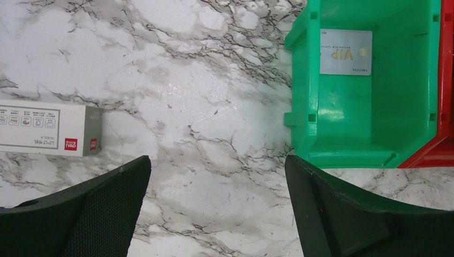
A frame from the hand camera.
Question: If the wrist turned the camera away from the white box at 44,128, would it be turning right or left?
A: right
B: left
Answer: A

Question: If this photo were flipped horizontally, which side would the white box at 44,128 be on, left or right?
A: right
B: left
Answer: A

